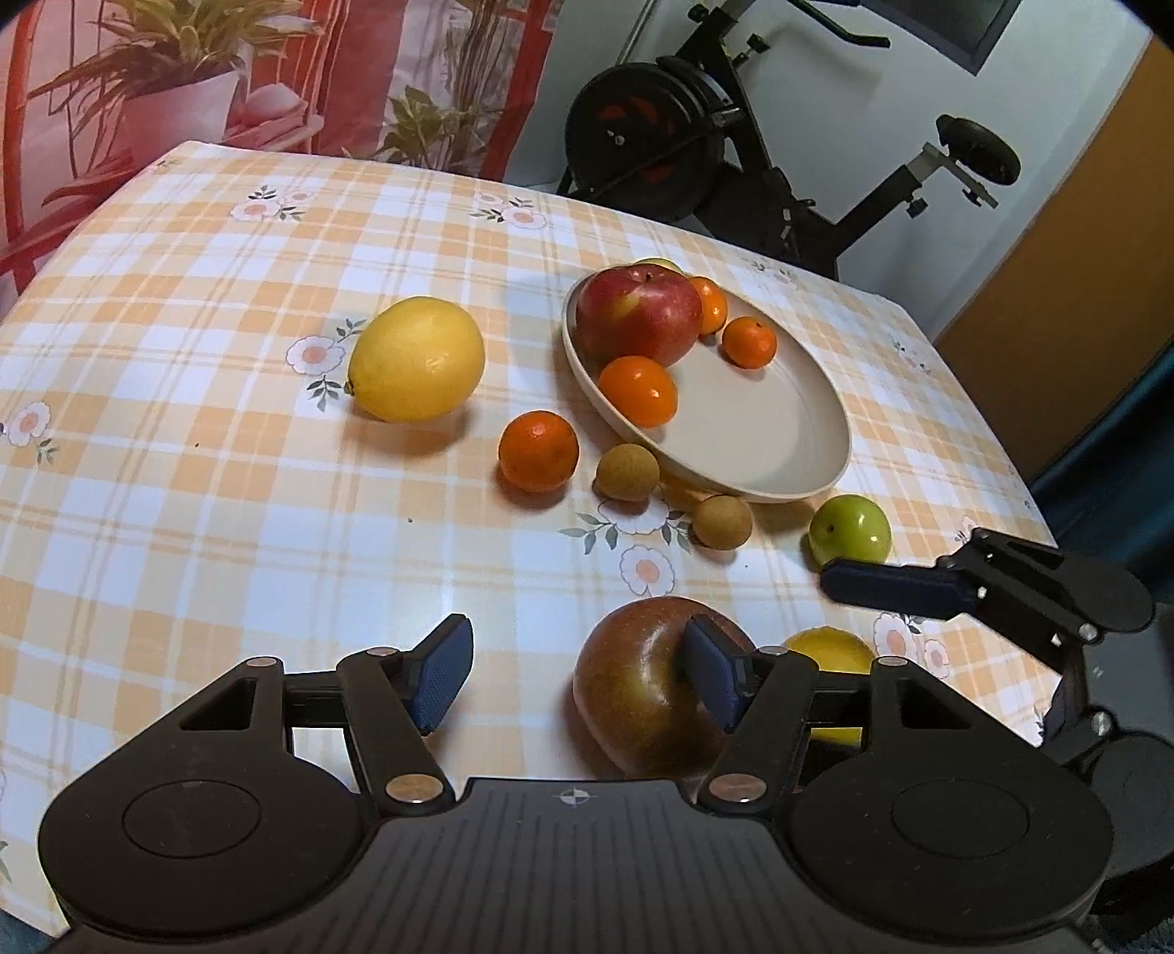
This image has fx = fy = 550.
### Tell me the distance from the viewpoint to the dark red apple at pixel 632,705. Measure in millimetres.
The dark red apple at pixel 632,705 sits about 146 mm away.

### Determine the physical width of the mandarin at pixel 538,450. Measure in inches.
1.4 in, roughly.

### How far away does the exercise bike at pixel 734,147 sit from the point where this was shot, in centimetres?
108.9 cm from the camera.

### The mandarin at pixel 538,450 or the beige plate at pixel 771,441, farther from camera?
The farther one is the beige plate.

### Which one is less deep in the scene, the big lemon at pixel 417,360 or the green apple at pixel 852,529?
The big lemon.

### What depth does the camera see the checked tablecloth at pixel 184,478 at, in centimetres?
About 19.3 cm.

